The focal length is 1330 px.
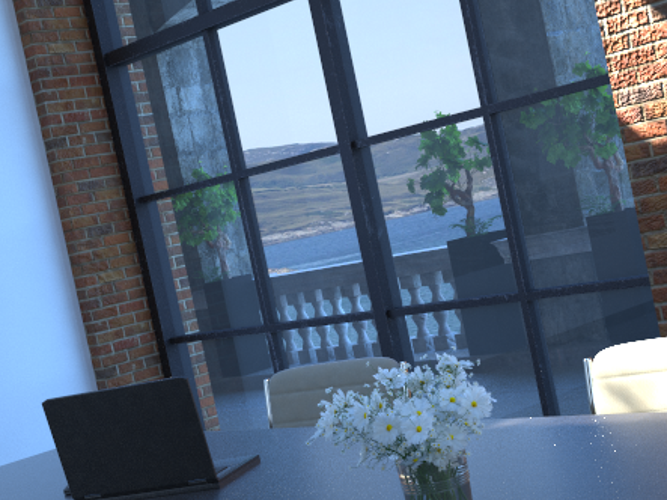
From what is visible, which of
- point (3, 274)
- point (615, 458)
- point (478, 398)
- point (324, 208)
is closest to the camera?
point (478, 398)

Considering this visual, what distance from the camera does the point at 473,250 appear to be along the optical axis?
20.0 feet

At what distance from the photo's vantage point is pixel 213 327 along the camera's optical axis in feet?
24.6

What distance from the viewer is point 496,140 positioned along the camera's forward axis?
19.2ft

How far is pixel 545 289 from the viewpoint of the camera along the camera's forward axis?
5.79 meters

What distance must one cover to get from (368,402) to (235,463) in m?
1.14

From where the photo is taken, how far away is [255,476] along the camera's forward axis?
317 cm

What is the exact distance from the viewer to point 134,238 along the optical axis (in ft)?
25.4

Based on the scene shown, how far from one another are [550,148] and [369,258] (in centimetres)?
117

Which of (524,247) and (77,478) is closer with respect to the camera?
(77,478)

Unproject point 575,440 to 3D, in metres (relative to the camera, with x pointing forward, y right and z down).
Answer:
(2.82, 0.51, 0.40)

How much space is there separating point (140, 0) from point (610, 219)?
3.20 meters

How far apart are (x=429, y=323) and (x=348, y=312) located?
54 centimetres

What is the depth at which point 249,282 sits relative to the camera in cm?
722

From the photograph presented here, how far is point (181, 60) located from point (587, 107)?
262 centimetres

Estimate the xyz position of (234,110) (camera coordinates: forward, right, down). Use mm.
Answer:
(7075, -526, -735)

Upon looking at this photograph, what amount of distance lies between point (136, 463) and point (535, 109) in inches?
122

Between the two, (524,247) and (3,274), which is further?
(3,274)

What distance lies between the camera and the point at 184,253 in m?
7.57

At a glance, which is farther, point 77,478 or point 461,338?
point 461,338

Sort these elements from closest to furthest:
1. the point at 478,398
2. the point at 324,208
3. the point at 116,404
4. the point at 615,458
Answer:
the point at 478,398 < the point at 615,458 < the point at 116,404 < the point at 324,208

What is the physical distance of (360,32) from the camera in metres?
6.35

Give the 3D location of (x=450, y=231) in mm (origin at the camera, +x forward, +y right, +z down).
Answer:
(6164, 541, -86)
